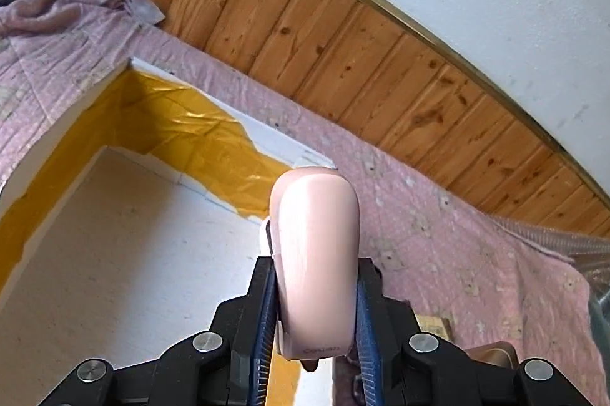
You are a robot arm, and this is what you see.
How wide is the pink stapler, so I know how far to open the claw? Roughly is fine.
around 0.02 meters
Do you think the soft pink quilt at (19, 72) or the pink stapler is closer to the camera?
the pink stapler
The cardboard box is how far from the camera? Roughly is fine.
around 0.33 meters
